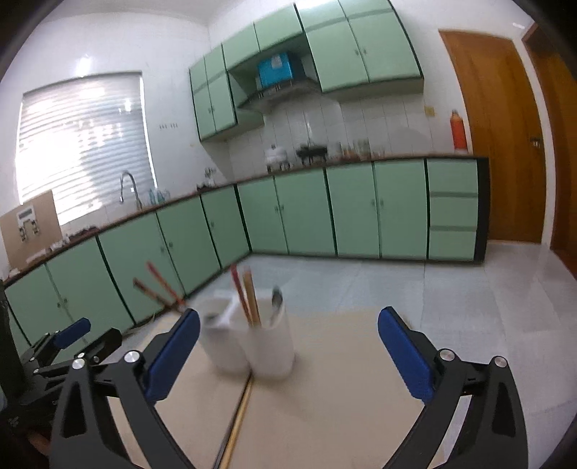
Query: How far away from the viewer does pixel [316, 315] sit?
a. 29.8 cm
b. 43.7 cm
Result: b.
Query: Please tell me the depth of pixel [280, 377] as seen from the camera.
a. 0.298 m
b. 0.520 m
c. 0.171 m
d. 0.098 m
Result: a.
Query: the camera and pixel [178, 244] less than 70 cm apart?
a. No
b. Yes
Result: a.
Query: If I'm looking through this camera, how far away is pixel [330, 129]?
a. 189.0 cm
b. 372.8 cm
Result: a.
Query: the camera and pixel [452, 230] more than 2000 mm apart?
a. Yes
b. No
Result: b.
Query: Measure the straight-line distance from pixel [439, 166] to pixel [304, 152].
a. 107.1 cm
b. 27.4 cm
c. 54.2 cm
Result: a.
